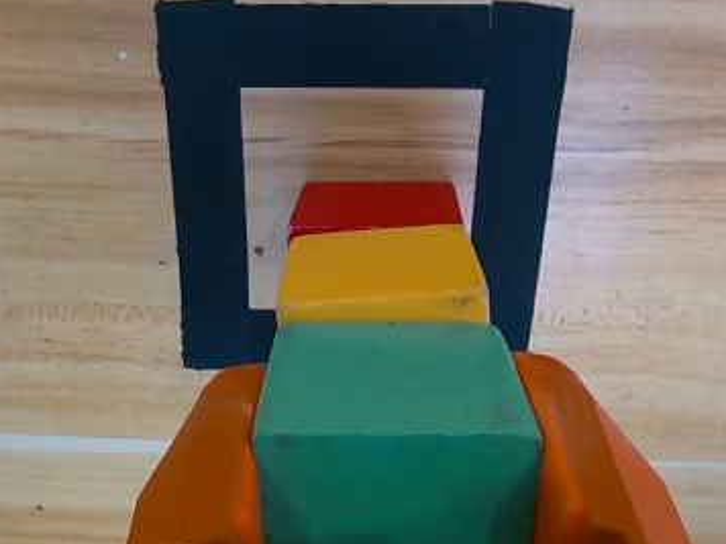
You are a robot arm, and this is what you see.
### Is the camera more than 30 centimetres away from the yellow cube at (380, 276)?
no

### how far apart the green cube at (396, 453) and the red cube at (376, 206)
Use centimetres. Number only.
9.7

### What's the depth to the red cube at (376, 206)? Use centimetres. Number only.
19.8

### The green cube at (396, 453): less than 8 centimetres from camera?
no

